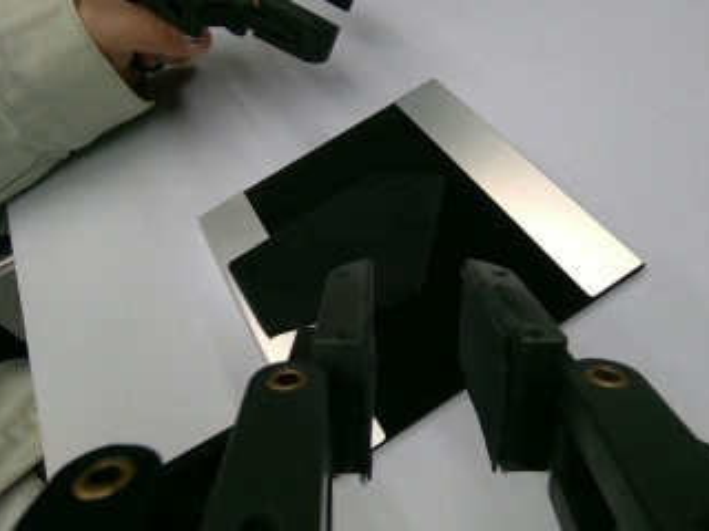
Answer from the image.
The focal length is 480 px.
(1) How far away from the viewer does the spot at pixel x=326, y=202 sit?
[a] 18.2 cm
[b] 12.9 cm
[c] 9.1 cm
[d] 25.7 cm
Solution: [d]
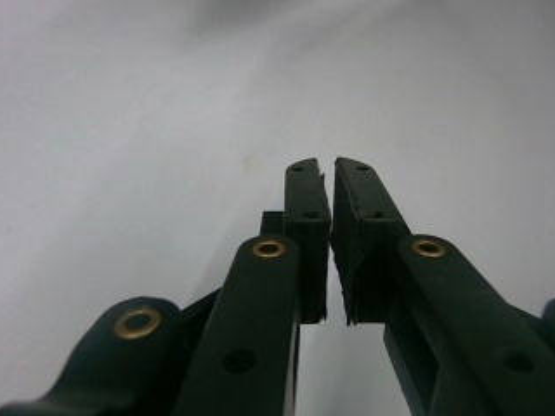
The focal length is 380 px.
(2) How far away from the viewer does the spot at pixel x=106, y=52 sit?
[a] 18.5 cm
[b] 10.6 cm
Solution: [a]
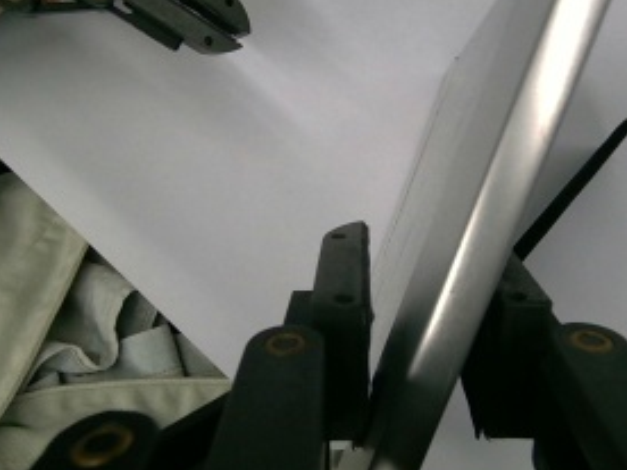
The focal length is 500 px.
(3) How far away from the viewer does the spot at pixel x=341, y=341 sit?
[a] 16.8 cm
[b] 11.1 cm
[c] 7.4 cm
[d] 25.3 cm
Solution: [c]
